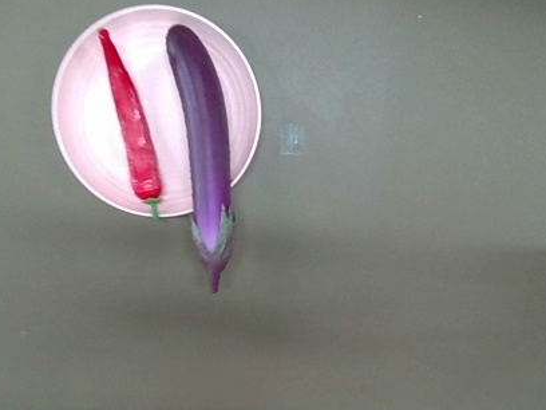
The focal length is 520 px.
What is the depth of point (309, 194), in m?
0.533
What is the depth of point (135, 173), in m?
0.493
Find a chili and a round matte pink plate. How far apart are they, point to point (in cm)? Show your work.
Chili: pixel (129, 122), depth ≈ 49.0 cm
Round matte pink plate: pixel (84, 142), depth ≈ 50.7 cm
Gap across the image ≈ 5.0 cm
Depth gap = 50.7 - 49.0 = 1.7 cm
Straight-line distance = sqrt(gap across the image^2 + depth gap^2) = sqrt(5.0^2 + 1.7^2) = 5.3 cm
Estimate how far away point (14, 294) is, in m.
0.541
